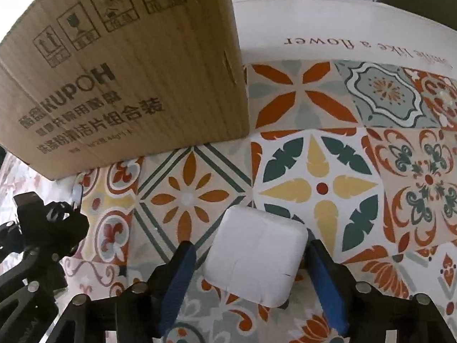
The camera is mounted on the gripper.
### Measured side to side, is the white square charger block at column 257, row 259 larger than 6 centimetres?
No

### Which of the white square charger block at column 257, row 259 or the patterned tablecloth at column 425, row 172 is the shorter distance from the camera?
The white square charger block

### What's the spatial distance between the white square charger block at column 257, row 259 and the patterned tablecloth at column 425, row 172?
About 14.4 centimetres

